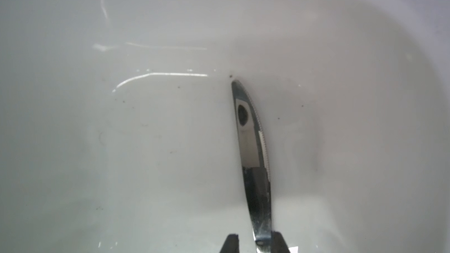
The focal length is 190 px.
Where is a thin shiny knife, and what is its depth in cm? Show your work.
Position in the image: (254, 163)
Opposite edges: (245, 195), (270, 192)
Span in pixels = √((270 - 245)² + (195 - 192)²) = 25 px
Physical span ≈ 1.5 cm
Distance = focal length · physical span / span in pixels = 190 · 1.5 / 25 = 11.4 cm
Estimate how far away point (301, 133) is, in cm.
11.2
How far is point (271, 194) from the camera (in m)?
0.12
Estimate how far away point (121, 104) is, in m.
0.10
